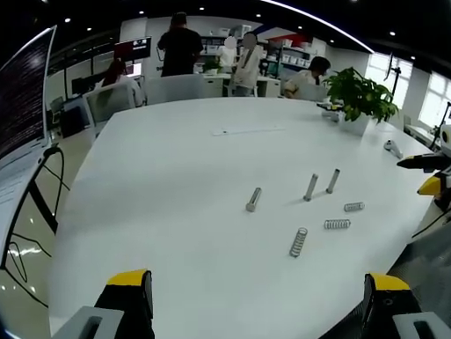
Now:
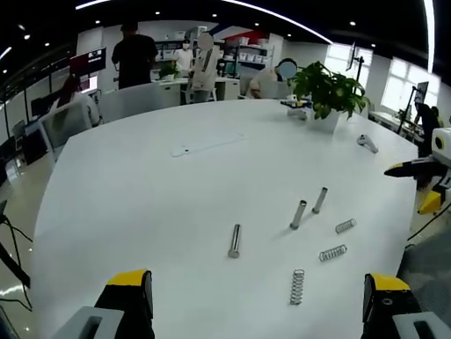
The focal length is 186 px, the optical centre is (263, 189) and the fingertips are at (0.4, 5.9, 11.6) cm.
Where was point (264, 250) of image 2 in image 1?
[276, 210]
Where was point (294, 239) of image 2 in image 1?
[304, 207]
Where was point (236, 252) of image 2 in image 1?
[253, 206]
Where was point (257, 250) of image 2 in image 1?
[271, 210]
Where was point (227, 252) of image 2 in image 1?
[245, 205]
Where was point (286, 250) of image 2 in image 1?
[295, 214]
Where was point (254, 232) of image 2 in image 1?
[271, 196]
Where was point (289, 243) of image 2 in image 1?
[300, 209]
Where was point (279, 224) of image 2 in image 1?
[293, 195]
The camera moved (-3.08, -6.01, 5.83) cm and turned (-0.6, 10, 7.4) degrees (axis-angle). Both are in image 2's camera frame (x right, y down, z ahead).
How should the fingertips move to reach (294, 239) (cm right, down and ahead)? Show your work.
Same point in image 1: (304, 207)
Lens distortion: small
Corrected for the turn = (304, 207) rotated by (0.6, -10, -7.4) degrees = (273, 201)
Disparity in y = 201 - 239 = -38 px
Pixels from centre = 201 - 189 = 12 px
Depth = (focal length · move down - pixels from centre · move ahead) / disparity = (186 · (-6.01) - 12 · 5.83) / (-38) = (-1117.86 - 69.96) / (-38) = -1187.82 / (-38) = 31.3 cm
Right of the camera ≈ 5.3 cm
Down from the camera ≈ 8.8 cm
From the fingertips = (right, down, depth) - fingertips = (5.3, 8.8, 31.3) - (0.4, 5.9, 11.6) = (4.9, 2.9, 19.7) cm
Between the fingers? no
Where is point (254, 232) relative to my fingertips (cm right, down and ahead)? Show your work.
Same point in image 1: (271, 196)
Lens distortion: small
Corrected for the turn = (271, 196) rotated by (0.6, -10, -7.4) degrees = (239, 195)
Disparity in y = 195 - 232 = -37 px
Pixels from centre = 195 - 189 = 6 px
Depth = (focal length · move down - pixels from centre · move ahead) / disparity = (186 · (-6.01) - 6 · 5.83) / (-37) = (-1117.86 - 34.98) / (-37) = -1152.84 / (-37) = 31.2 cm
Right of the camera ≈ -1.6 cm
Down from the camera ≈ 7.4 cm
From the fingertips = (right, down, depth) - fingertips = (-1.6, 7.4, 31.2) - (0.4, 5.9, 11.6) = (-2.0, 1.5, 19.6) cm
Between the fingers? no
